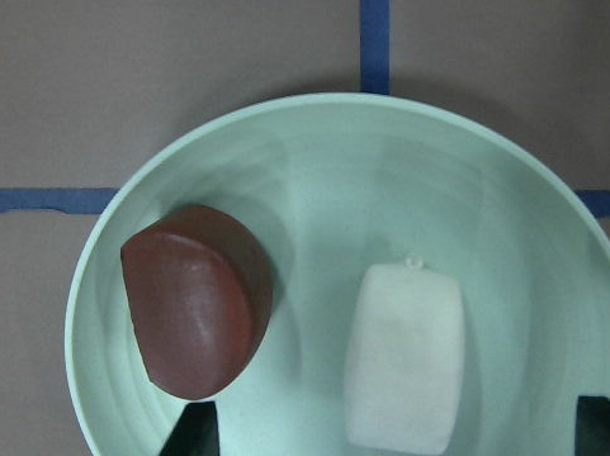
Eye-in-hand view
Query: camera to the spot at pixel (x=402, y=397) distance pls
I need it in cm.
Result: 19 cm.
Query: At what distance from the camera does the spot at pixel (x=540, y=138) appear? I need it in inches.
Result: 8 in.
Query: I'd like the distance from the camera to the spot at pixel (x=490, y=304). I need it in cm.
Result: 21 cm.
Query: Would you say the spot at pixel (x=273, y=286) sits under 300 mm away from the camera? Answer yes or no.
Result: Yes.
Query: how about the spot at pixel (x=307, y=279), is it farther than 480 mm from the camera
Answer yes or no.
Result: No.
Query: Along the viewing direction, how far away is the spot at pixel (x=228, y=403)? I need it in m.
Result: 0.24 m.
